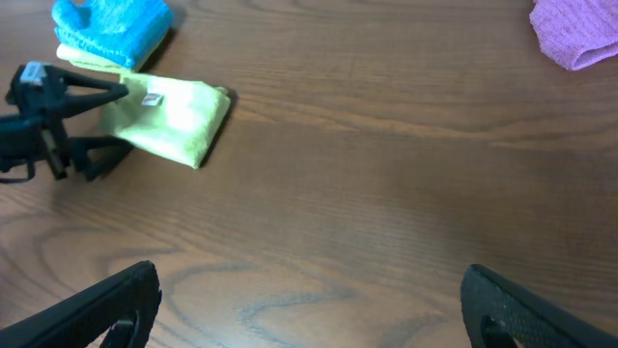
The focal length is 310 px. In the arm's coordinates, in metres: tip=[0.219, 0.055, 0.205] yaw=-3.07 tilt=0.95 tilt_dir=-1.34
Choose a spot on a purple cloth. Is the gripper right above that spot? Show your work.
Purple cloth: pixel (574, 23)
Where the gripper would land: (359, 325)
Gap right in the picture ≈ 0.262 m
Gap up in the picture ≈ 0.297 m
Picture right, in the arm's axes = (cos(yaw), sin(yaw)) = (cos(-3.07), sin(-3.07)) = (-0.997, -0.072)
Picture up, in the arm's axes = (-sin(yaw), cos(yaw)) = (0.072, -0.997)
Move = gap right × picture right + gap up × picture up = 0.262 × (-0.997, -0.072) + 0.297 × (0.072, -0.997) = (-0.240, -0.315) m
New position = tip + move = (0.219, 0.055) + (-0.240, -0.315) = (-0.021, -0.260) m
Distance to move = √((-0.240)² + (-0.315)²) = 0.396 m
Lined up (within 0.02 m)? 0.396 ≥ 0.02, so no
